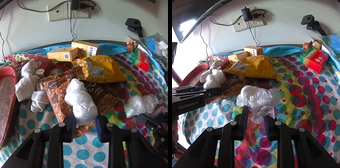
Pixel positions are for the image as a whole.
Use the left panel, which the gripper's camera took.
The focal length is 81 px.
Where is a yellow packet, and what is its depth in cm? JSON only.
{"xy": [102, 70], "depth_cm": 17.1}
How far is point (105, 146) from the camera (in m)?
0.127
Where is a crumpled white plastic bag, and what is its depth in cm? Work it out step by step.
Position in the image: (80, 100)
Edges: (71, 105), (91, 96)
Span in the image = √((91 - 71)² + (105 - 96)²) = 22 px
Physical span ≈ 3.0 cm
Depth = focal length × physical span / span in the image = 81 × 3.0 / 22 = 11.0 cm
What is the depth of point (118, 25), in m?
0.295
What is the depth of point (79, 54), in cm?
24.7
